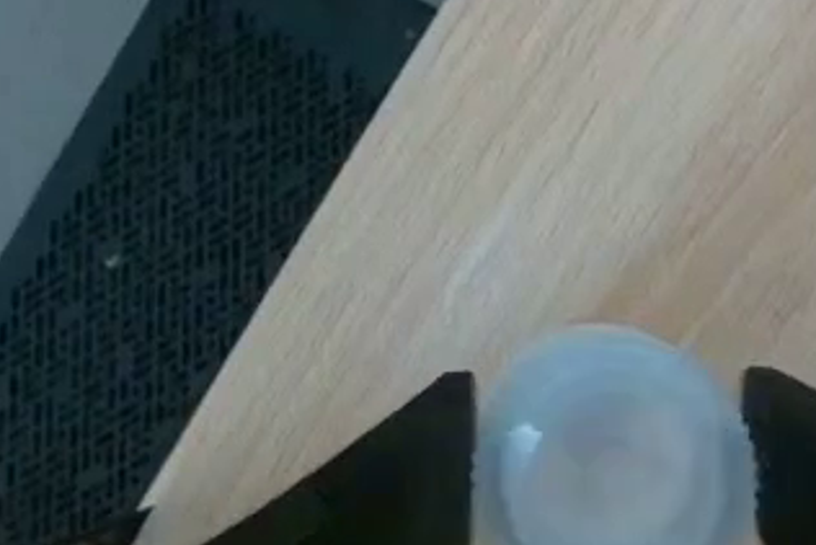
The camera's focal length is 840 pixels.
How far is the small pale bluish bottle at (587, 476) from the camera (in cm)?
8.9
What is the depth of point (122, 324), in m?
0.568
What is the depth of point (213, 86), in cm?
57.5
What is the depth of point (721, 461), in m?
0.088
